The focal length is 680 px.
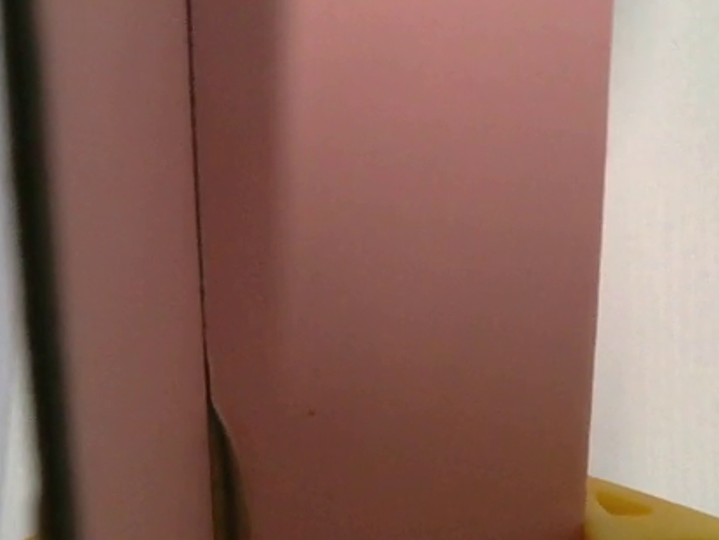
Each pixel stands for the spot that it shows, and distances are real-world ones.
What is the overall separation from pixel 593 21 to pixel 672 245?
17.7 cm

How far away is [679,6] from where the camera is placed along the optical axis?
0.222 meters

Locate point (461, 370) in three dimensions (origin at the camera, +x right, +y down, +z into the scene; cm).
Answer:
(1.0, 1.0, 6.8)

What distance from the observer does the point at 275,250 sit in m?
0.065

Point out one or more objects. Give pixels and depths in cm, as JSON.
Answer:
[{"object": "box", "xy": [405, 186], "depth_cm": 6.5}]

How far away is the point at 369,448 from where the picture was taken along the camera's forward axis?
2.71 inches

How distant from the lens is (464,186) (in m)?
0.066

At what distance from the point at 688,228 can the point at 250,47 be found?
0.196 m

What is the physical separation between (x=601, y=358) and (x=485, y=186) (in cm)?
18.7

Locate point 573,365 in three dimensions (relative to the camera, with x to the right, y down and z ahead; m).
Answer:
(0.022, 0.010, 0.069)

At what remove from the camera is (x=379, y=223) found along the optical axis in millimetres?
65

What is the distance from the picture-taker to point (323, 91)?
0.206ft

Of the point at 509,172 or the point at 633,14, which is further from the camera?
the point at 633,14

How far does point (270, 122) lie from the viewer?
0.206 feet

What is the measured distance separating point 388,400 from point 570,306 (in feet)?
0.068

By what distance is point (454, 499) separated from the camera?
7.0cm

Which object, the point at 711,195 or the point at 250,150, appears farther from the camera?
the point at 711,195
